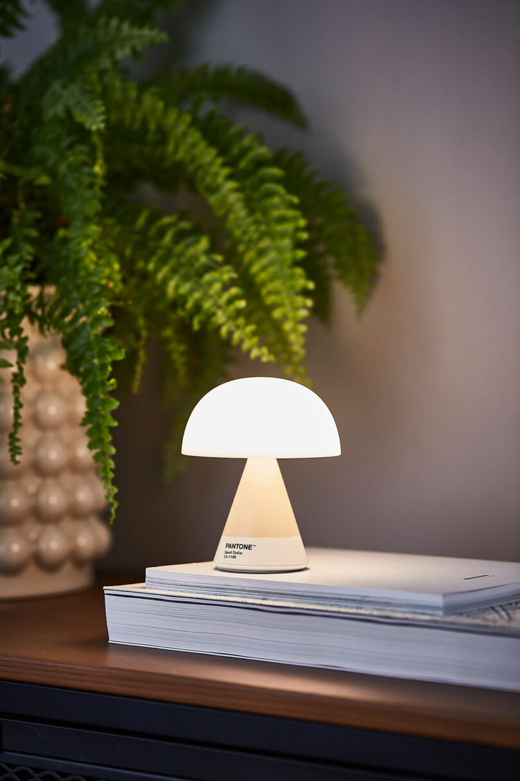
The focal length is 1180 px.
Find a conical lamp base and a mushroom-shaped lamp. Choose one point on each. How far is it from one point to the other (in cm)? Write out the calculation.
Conical lamp base: at (261, 524), depth ≈ 104.5 cm
Mushroom-shaped lamp: at (261, 483), depth ≈ 106.5 cm
Difference across the image ≈ 3.4 cm
Depth difference = 106.5 - 104.5 = 2.0 cm
Straight-line distance = √(difference across the image² + depth difference²) = √(3.4² + 2.0²) = 3.9 cm
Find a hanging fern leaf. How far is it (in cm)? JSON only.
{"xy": [228, 203], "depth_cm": 120.7}
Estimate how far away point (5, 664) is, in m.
0.959
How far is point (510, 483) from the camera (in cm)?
123.7
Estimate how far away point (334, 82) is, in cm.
135.7
